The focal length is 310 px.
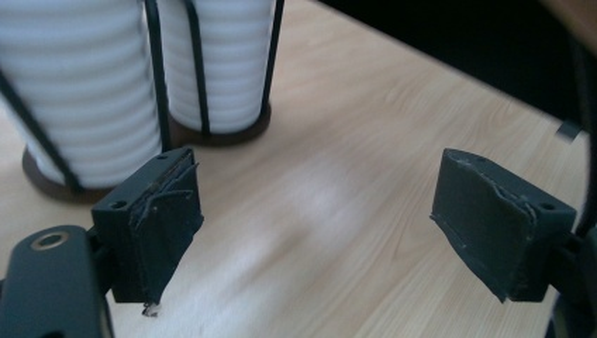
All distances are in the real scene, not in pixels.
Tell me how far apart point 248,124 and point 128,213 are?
221mm

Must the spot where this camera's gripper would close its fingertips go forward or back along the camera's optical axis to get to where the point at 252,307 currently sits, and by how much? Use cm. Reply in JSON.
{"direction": "forward", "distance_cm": 7.5}

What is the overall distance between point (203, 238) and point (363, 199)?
134 mm

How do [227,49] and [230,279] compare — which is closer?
[230,279]

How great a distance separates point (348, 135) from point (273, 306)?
18.9 cm

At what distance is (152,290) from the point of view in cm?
7.4

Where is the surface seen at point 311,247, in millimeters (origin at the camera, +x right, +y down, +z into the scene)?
(10, 57, 222)

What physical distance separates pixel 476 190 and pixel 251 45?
0.197 metres

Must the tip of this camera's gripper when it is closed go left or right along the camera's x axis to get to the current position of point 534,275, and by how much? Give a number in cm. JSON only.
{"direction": "right", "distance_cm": 4.6}

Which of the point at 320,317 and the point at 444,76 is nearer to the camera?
the point at 320,317

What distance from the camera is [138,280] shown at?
0.071 meters

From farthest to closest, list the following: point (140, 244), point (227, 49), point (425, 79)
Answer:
point (425, 79)
point (227, 49)
point (140, 244)

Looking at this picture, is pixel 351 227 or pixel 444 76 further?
pixel 444 76

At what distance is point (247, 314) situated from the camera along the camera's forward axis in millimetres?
183

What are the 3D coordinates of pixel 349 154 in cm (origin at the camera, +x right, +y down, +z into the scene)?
(5.1, -1.5, 30.0)

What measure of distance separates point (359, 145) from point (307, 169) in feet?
0.227

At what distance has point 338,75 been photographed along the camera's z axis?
1.334ft

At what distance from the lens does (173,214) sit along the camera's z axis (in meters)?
0.083

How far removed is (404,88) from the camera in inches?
16.26

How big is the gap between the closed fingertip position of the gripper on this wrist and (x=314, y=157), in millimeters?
178

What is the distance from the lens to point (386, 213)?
0.839 ft

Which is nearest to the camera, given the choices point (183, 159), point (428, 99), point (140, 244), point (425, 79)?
point (140, 244)

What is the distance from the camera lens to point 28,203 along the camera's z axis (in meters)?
0.208

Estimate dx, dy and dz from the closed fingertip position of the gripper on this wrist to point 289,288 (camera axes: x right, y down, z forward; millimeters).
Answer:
(-16, 75, 87)

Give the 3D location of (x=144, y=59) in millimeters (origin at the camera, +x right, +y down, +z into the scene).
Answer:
(-94, -67, 185)

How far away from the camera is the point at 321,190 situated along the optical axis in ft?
0.855

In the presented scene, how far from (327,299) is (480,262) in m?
0.133
